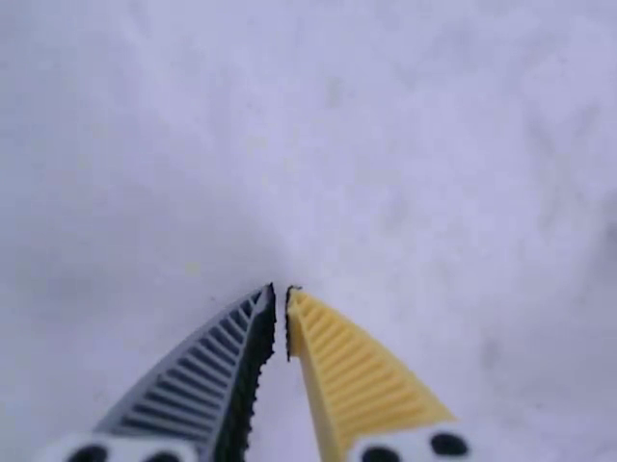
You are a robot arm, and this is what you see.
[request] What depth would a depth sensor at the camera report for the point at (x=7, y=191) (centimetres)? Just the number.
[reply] 12
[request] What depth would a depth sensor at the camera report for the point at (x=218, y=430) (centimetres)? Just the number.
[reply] 8
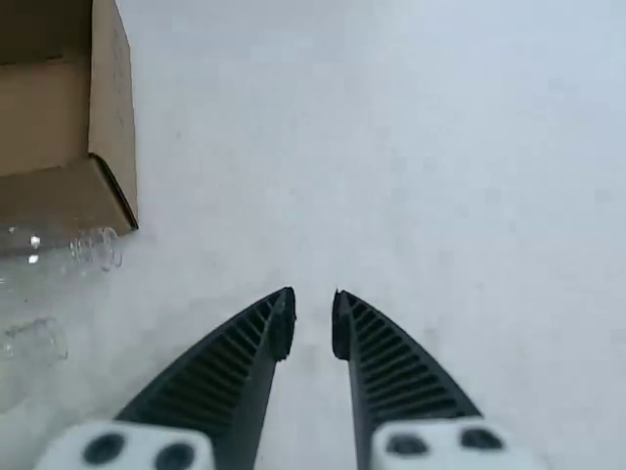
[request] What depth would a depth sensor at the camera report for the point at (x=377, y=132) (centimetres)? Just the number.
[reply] 31
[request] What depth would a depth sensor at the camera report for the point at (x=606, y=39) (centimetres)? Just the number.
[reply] 39
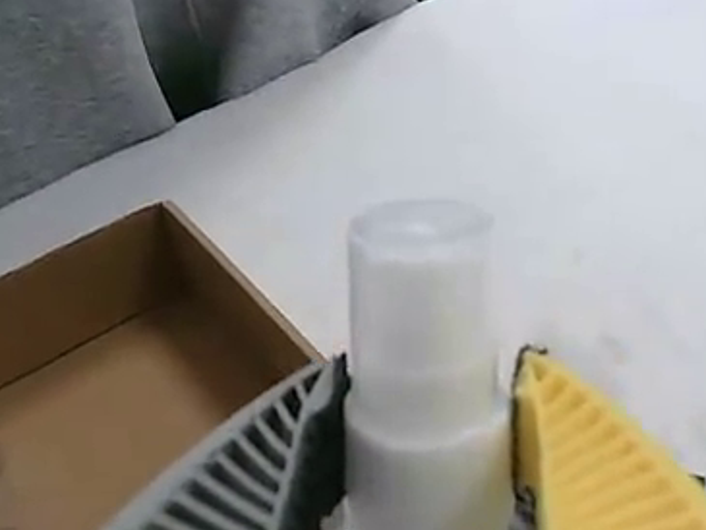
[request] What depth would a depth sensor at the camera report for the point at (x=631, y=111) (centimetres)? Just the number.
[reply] 51
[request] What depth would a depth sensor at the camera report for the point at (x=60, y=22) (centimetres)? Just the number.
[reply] 50
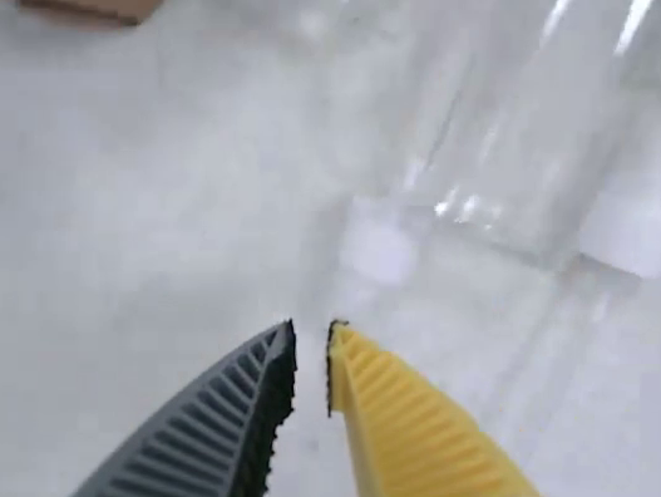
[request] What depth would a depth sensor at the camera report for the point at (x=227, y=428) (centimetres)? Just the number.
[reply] 10
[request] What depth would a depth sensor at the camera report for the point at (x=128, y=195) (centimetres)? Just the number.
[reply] 22
